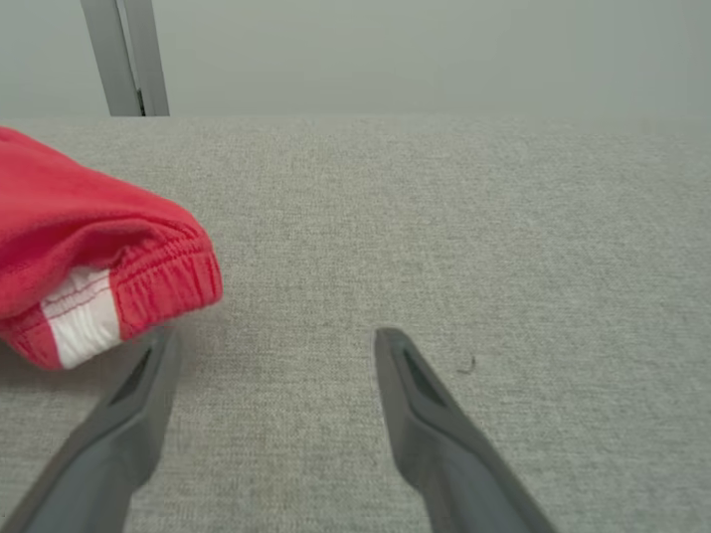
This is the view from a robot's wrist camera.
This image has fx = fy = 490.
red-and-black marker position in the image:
not in frame
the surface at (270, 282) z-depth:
7 inches
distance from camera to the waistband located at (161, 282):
5 inches
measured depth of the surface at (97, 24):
21 inches
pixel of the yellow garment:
no yellow garment in view
